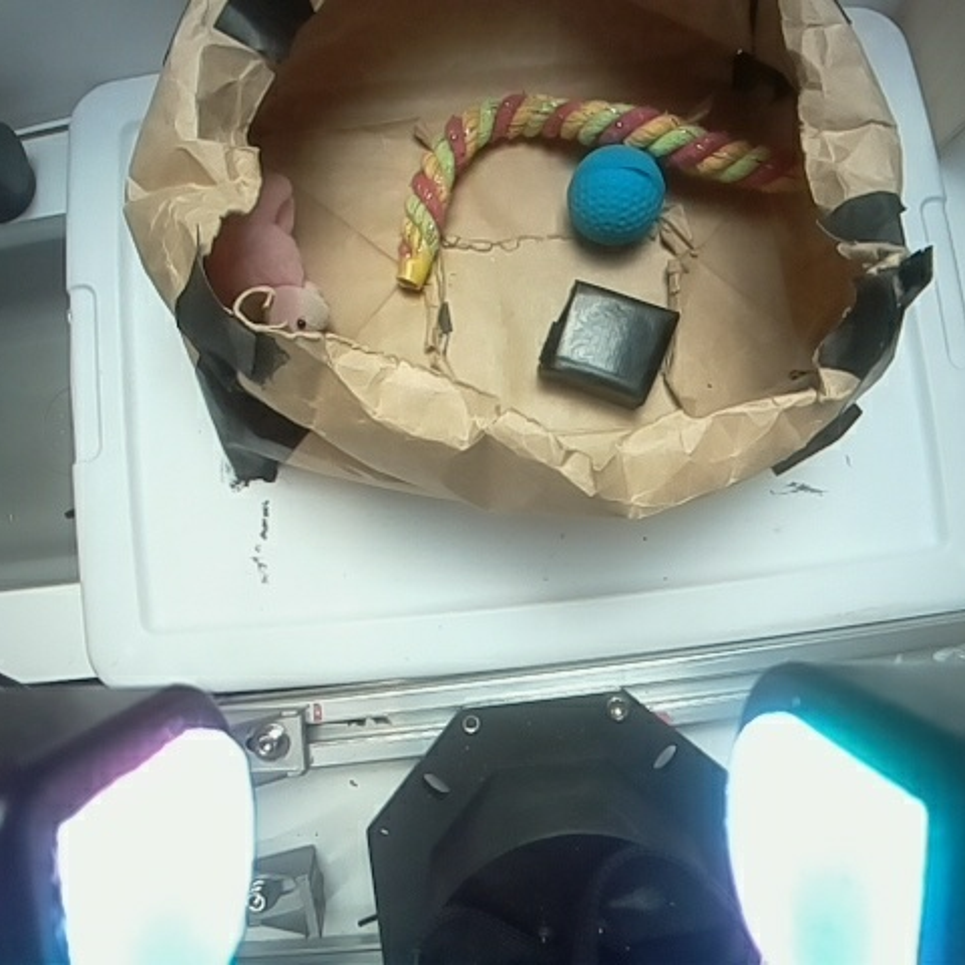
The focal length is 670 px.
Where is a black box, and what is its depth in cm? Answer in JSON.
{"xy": [612, 344], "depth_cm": 27.6}
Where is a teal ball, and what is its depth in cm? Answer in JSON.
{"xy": [616, 196], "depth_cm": 26.9}
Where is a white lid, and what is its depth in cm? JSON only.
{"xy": [525, 561], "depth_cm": 28.9}
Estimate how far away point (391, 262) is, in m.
0.301
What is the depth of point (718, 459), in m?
0.189
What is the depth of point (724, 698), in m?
0.281
